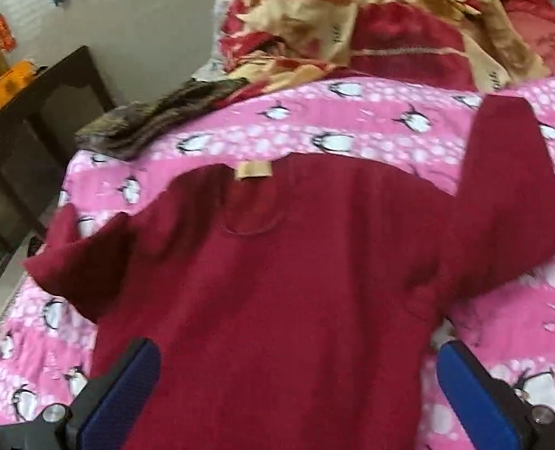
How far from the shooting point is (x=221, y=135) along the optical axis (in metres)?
0.45

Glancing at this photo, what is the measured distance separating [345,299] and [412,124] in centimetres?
26.8

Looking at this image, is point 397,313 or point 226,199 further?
point 226,199

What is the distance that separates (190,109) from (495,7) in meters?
0.72

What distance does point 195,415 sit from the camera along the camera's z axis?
25.5 cm

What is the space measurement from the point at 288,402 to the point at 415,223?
19.2 centimetres

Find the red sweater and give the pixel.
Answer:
[284, 298]

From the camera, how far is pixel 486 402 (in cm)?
6.6

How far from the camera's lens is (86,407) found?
6.7 centimetres

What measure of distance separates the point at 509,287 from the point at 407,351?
12.2 centimetres

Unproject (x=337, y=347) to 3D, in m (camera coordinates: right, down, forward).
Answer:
(0.047, 0.097, 0.254)

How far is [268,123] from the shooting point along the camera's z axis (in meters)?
0.45

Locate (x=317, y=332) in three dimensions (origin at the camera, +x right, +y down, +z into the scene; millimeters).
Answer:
(32, 87, 264)

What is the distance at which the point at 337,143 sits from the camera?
39.8cm

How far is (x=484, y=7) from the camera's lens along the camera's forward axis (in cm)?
55.0

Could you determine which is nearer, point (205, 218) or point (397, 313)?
point (397, 313)

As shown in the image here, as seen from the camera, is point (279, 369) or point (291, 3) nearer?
point (279, 369)

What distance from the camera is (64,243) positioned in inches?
17.09
